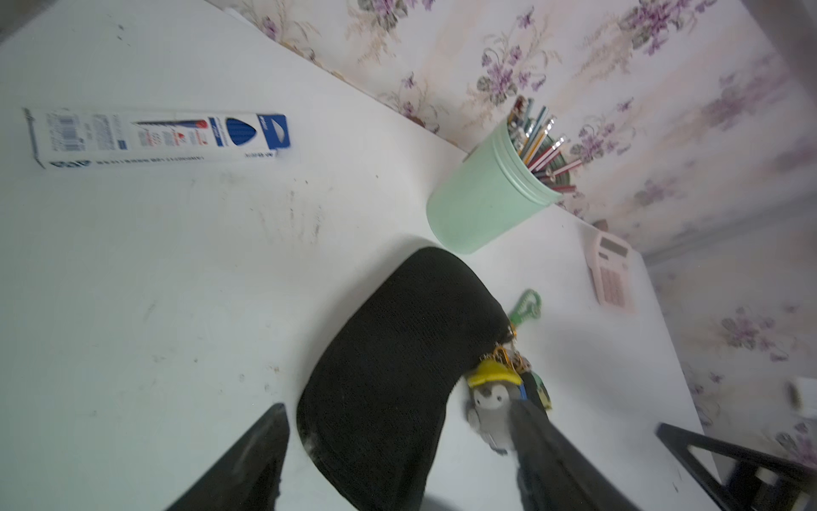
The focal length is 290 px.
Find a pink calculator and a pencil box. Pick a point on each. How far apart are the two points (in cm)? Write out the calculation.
Pink calculator: at (608, 252), depth ≈ 59.5 cm
Pencil box: at (415, 337), depth ≈ 30.1 cm
Offset in the image plane ≈ 42.3 cm
Depth offset = 59.5 - 30.1 = 29.4 cm
Straight-line distance = √(offset in the image plane² + depth offset²) = √(42.3² + 29.4²) = 51.5 cm
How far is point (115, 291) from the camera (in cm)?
22.2
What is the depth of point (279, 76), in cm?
38.3
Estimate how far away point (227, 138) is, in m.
0.299
